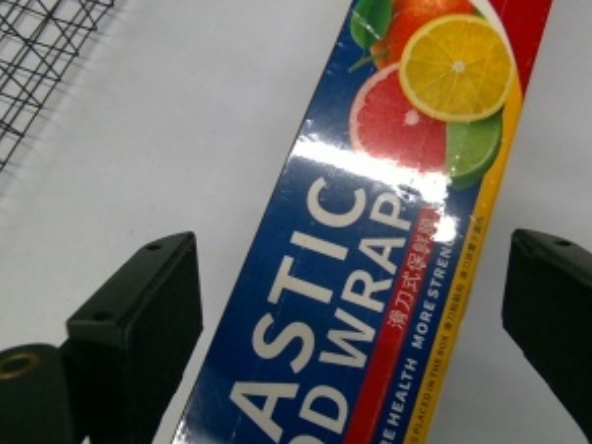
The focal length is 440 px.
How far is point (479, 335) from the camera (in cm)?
14.9
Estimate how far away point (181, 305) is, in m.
0.083
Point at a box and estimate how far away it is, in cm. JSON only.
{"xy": [315, 396], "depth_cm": 9.4}
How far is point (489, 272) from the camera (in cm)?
15.4
